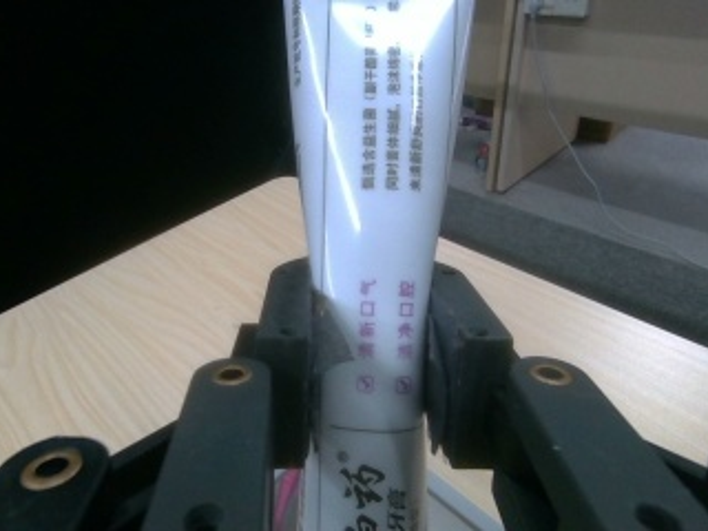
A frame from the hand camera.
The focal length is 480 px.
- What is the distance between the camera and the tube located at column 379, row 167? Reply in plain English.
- 8.2 cm from the camera.
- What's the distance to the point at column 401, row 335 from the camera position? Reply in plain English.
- Estimated at 8.7 cm.
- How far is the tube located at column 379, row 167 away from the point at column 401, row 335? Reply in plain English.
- It comes to 3.0 cm.
